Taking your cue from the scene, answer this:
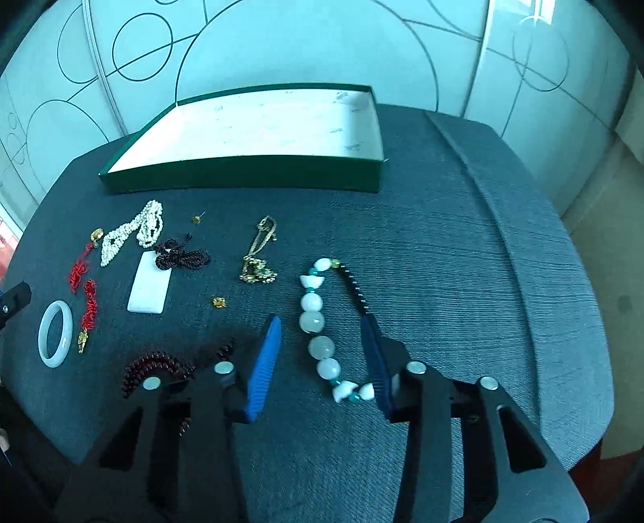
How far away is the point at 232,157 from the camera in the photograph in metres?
0.183

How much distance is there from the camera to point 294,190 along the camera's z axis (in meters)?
0.208

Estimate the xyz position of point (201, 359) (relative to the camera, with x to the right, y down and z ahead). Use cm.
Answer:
(-7.4, 6.0, 12.9)

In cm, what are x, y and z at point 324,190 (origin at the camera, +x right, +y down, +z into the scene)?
(0.1, -6.1, 20.8)

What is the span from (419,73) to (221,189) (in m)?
0.374

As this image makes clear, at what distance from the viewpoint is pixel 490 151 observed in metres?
0.268

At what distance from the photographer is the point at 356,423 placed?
0.112 metres

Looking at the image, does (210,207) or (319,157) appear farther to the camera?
(210,207)

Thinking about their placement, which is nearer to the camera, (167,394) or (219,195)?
(167,394)

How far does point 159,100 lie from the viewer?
326 millimetres

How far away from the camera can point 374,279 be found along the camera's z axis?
16.1 centimetres

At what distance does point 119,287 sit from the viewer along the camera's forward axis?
0.155 metres

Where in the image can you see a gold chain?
[257, 261]

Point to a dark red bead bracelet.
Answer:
(157, 365)

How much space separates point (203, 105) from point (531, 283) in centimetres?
49.4

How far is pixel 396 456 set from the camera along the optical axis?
0.327 ft

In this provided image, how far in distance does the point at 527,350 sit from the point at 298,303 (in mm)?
172

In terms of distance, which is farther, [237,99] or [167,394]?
[237,99]

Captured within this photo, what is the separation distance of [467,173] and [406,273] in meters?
0.165

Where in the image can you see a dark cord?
[180,255]
